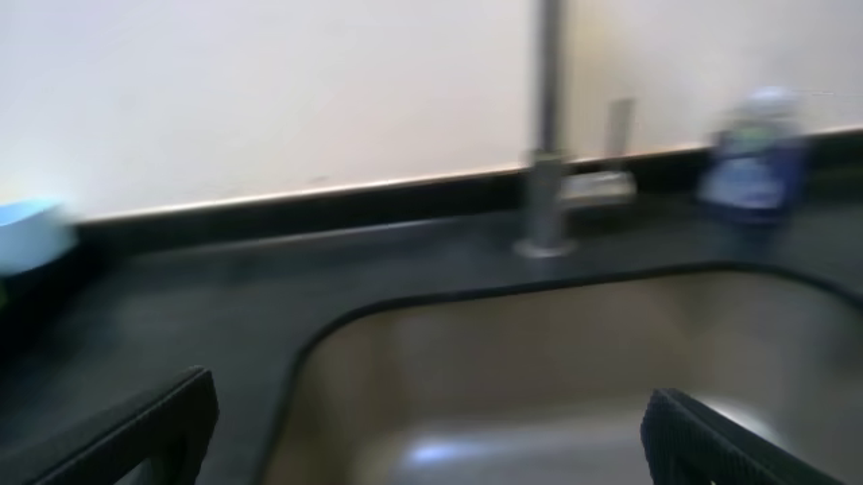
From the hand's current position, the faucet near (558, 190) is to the right.
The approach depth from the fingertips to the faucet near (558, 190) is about 30.8 cm.
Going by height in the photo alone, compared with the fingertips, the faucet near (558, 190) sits higher.
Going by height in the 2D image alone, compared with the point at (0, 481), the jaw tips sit higher.
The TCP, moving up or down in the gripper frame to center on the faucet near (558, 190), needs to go 6.8 cm down.
